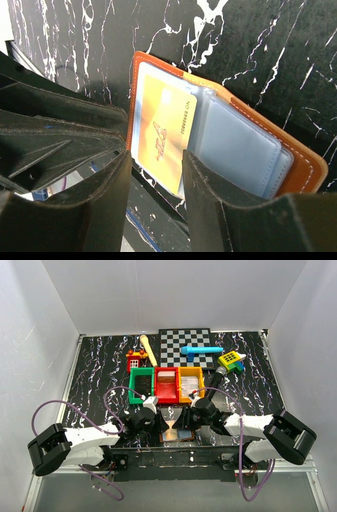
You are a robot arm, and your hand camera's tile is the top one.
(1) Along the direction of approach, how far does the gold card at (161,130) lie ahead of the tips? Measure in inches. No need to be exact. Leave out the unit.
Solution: 1
